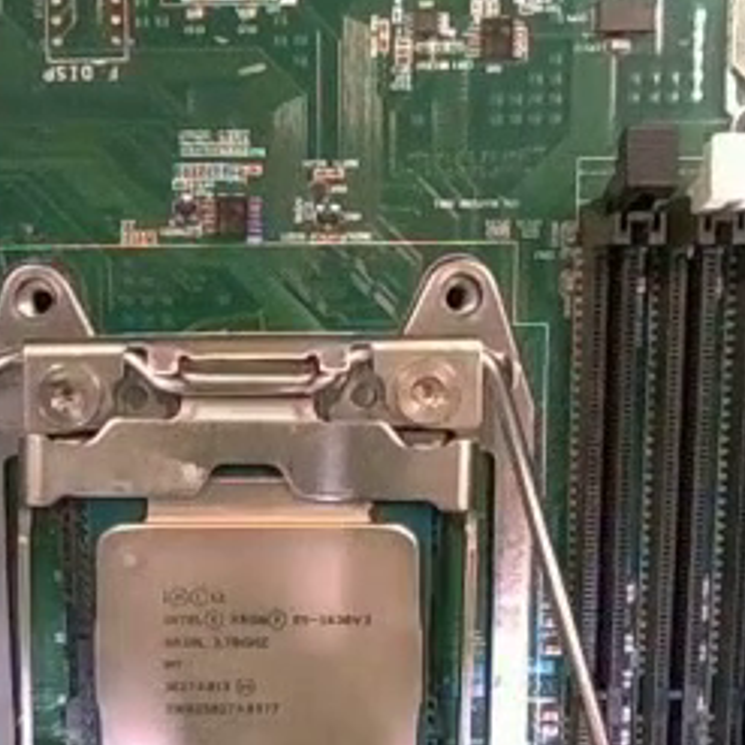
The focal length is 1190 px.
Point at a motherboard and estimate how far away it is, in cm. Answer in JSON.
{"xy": [275, 55], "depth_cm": 15.3}
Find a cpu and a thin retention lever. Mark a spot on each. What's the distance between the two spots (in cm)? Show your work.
Cpu: pixel (263, 662), depth ~ 15.8 cm
Thin retention lever: pixel (592, 716), depth ~ 16.4 cm
Offset across the image ~ 4.6 cm
Depth offset = 16.4 - 15.8 = 0.6 cm
Distance = sqrt(offset across the image**2 + depth offset**2) = sqrt(4.6**2 + 0.6**2) = 4.6 cm
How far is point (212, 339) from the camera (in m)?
0.16
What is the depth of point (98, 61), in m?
0.15
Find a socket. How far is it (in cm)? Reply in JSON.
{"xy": [245, 387], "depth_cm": 15.4}
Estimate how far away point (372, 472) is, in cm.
15.6
